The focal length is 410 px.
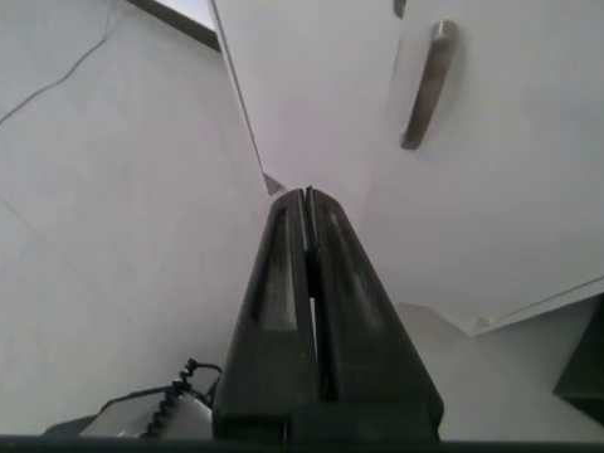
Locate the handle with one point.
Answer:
(428, 83)

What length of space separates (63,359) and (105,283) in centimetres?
18.3

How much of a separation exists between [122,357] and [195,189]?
15.95 inches

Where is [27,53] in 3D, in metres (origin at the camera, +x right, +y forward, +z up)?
(-0.835, 1.187, 0.526)

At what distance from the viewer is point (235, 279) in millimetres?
875

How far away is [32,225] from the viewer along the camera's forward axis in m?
0.987

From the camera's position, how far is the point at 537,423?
743 mm

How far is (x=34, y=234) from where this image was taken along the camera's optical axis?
980 millimetres

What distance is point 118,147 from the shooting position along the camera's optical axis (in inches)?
40.23

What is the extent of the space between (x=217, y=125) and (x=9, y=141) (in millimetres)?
591

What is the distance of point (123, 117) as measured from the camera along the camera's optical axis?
1.057 metres

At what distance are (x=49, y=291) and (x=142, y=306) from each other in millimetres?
244

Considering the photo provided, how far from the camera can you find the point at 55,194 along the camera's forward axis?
1.002 m

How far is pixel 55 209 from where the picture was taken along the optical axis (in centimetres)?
99.1

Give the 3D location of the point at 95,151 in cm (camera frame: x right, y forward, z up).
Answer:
(-53.5, 102.6, 19.4)
